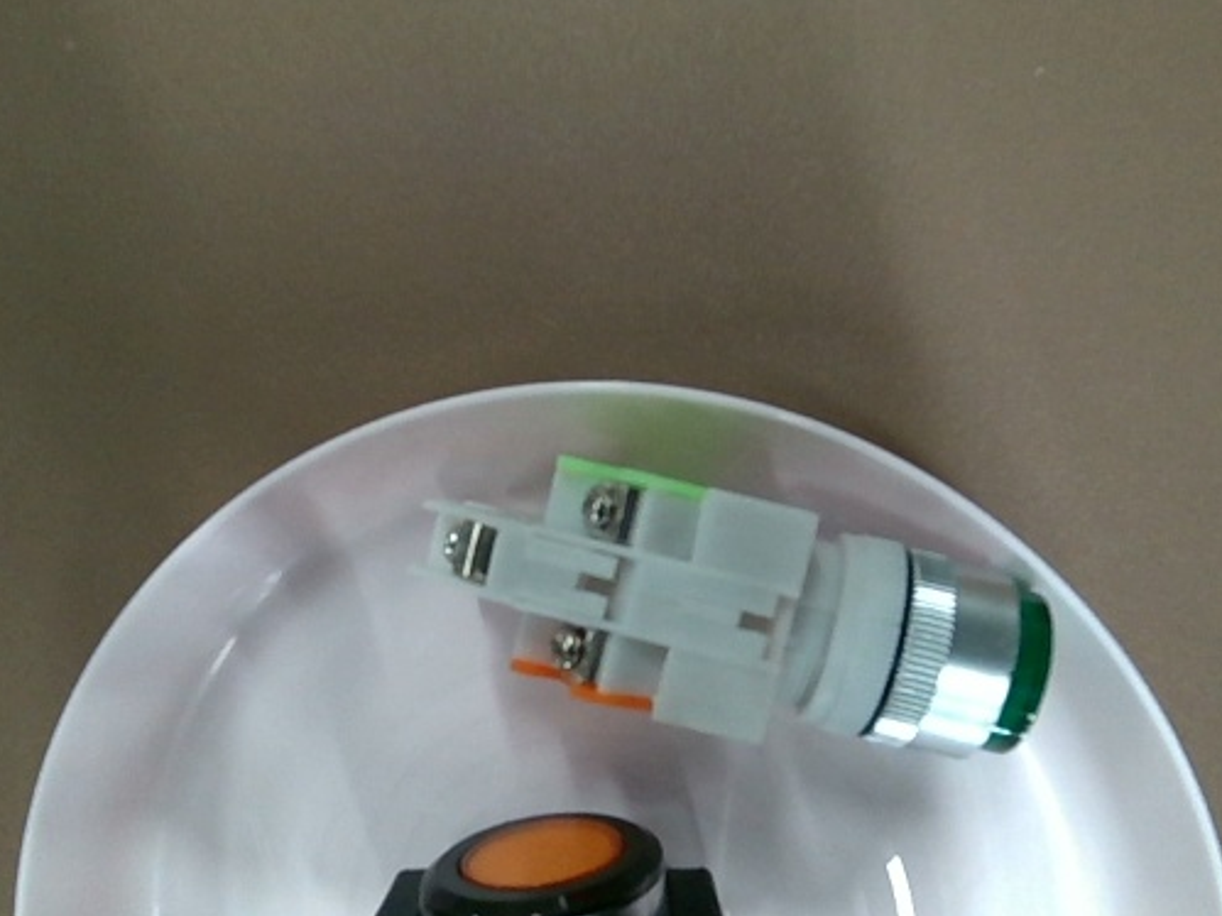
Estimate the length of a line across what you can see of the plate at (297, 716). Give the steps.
Physical size ≈ 16.7 cm
Opposite edges: (74, 695), (1199, 794)
Size in pixels = sqrt((1199 - 74)^2 + (794 - 695)^2) = 1129 px
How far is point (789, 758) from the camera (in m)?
0.151
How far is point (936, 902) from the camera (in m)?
0.149
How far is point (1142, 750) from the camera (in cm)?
13.4
